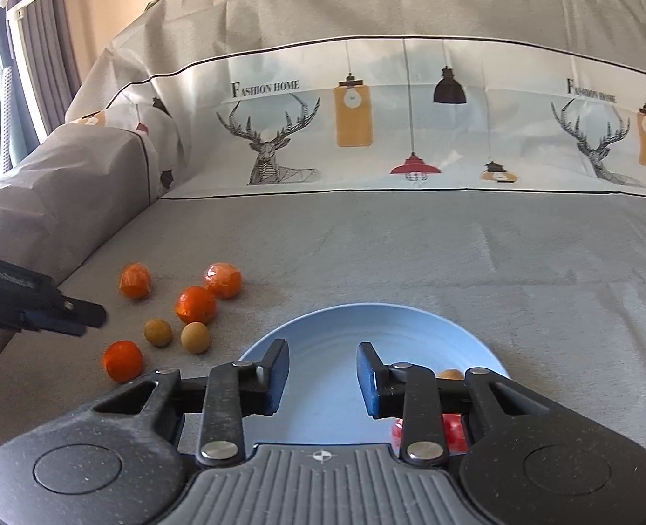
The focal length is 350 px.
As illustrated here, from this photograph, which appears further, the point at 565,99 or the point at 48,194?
the point at 565,99

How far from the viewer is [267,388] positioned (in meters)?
0.098

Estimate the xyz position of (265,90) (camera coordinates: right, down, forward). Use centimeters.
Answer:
(-10.3, -30.9, 56.6)

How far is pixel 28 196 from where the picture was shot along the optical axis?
0.306 meters

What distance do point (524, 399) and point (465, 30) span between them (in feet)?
1.991

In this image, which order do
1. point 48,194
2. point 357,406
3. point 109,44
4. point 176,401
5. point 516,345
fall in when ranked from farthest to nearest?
point 109,44
point 48,194
point 516,345
point 357,406
point 176,401

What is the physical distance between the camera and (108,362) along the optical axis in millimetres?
247

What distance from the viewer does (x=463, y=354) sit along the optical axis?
0.233 m

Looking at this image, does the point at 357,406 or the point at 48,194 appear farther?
the point at 48,194

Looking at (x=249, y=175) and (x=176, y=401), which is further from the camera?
(x=249, y=175)

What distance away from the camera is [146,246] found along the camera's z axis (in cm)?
43.6

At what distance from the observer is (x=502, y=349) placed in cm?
24.9

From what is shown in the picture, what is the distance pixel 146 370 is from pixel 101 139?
382 mm

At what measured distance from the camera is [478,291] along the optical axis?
0.306m

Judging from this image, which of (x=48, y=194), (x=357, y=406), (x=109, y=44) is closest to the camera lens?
(x=357, y=406)

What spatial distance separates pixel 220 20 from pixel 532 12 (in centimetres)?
57.0

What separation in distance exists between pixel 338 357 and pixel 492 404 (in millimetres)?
197

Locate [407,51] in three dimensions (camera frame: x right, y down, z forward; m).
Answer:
(0.141, -0.354, 0.494)

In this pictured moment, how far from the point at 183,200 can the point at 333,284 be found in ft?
1.122

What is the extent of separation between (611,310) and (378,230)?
0.281 metres

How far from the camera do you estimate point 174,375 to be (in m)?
0.087

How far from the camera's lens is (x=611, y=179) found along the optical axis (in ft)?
1.460

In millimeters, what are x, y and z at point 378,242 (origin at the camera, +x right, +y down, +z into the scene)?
(63, -23, 391)
